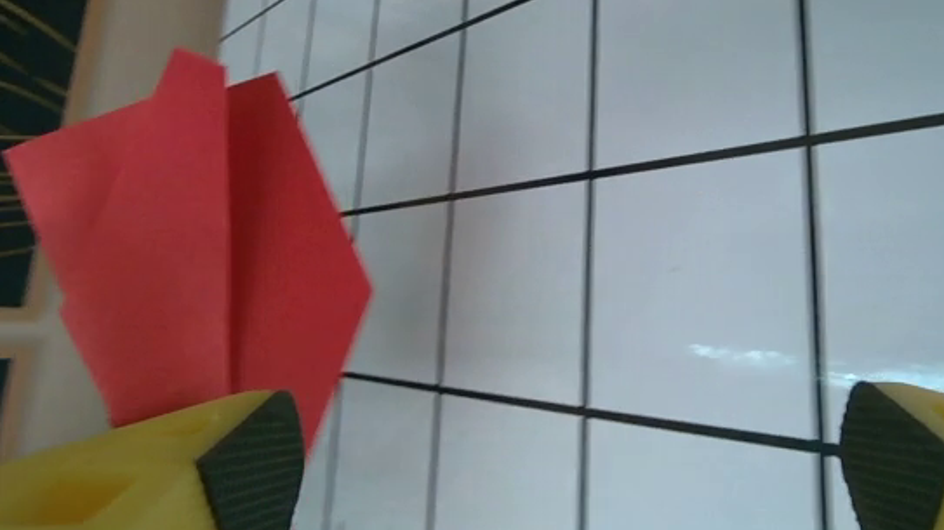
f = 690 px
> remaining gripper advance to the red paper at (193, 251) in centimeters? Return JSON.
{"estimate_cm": 13.1}
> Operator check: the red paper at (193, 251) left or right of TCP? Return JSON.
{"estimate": "left"}
